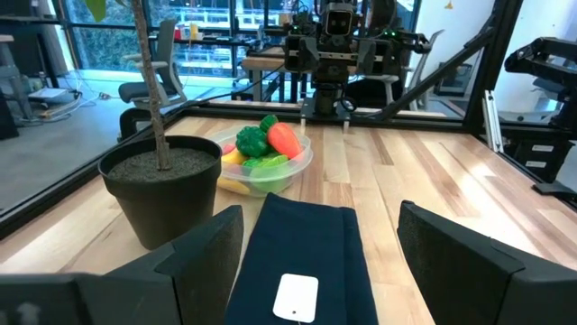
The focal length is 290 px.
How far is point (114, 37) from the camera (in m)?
4.19
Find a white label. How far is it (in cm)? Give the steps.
Position in the image: (295, 301)
Edge pixels: (276, 295), (316, 300)
Size in the image = √((316 - 276)² + (300 - 295)²) = 40 px
Real size ≈ 3.5 cm
Depth = focal length × real size / size in the image = 290 × 3.5 / 40 = 25.4 cm
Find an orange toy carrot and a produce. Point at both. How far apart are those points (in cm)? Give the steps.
Orange toy carrot: pixel (281, 136), depth ≈ 44.8 cm
Produce: pixel (251, 143), depth ≈ 44.3 cm
Offset across the image ≈ 4.8 cm
Depth offset = 44.8 - 44.3 = 0.5 cm
Total distance = √(offset across the image² + depth offset²) = √(4.8² + 0.5²) = 4.8 cm
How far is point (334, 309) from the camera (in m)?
0.25
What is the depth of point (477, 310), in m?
0.07
